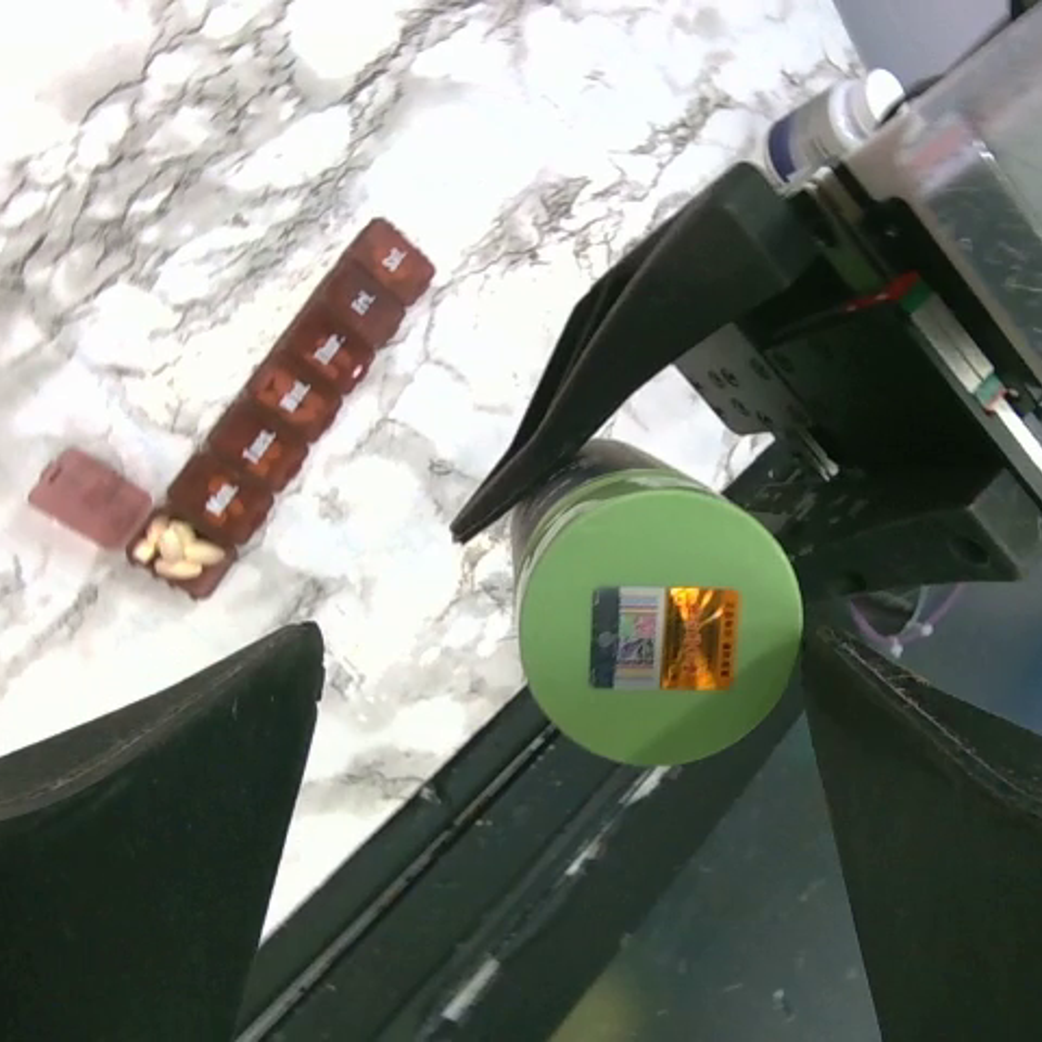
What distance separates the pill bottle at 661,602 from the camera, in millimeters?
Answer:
Close to 144 millimeters.
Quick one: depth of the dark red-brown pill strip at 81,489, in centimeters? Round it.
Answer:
Around 34 centimeters.
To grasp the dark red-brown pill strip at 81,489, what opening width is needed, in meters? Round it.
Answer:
Roughly 0.03 meters.
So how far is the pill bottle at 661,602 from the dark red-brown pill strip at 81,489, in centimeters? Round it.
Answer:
roughly 29 centimeters
